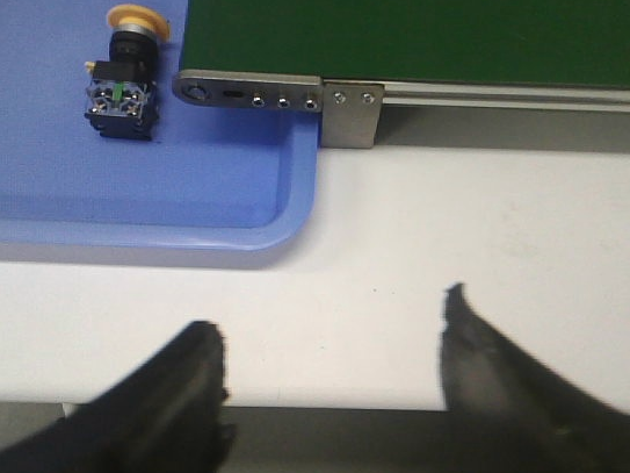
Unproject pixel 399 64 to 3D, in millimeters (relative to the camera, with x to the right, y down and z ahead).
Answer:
(44, -90, 296)

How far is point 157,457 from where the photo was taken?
0.08 metres

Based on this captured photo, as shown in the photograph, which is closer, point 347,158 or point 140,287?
point 140,287

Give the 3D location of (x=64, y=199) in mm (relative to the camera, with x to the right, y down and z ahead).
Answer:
(-148, -22, 345)

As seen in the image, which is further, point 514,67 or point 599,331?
point 599,331

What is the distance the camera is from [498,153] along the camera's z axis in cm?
36.3

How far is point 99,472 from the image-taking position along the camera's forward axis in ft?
0.21

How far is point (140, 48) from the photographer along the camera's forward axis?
355mm

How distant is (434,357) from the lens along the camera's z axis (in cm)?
32.1

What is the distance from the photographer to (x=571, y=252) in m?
0.34

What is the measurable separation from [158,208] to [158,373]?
0.27 metres

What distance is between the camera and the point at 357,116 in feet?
1.06

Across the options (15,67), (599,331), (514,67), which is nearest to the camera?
(514,67)

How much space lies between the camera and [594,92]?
11.46 inches

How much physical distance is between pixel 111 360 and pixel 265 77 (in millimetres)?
172

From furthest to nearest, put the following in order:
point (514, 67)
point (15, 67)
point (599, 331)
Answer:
1. point (15, 67)
2. point (599, 331)
3. point (514, 67)

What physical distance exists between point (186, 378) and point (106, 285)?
10.06 inches

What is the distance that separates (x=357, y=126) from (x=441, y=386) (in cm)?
15.4

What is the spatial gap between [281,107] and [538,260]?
17.7cm

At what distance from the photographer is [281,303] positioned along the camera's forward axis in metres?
0.33

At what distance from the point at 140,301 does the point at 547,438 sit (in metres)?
0.29

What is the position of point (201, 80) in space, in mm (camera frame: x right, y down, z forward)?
(-59, -81, 298)
